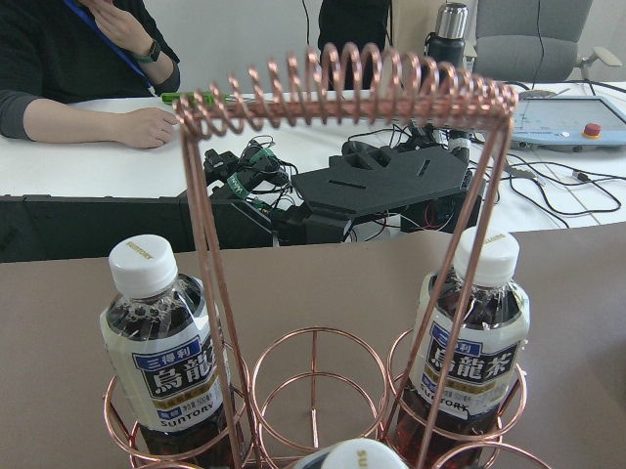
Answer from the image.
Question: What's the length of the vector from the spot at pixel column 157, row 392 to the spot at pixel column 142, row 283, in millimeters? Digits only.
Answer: 63

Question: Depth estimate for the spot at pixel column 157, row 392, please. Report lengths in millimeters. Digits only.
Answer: 239

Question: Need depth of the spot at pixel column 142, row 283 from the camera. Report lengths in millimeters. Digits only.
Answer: 218

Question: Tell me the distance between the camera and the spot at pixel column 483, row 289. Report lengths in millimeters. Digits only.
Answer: 240

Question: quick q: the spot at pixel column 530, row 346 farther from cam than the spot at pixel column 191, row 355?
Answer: Yes.

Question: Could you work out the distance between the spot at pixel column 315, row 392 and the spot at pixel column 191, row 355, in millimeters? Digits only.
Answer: 196

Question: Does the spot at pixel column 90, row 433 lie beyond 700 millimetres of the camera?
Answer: No.

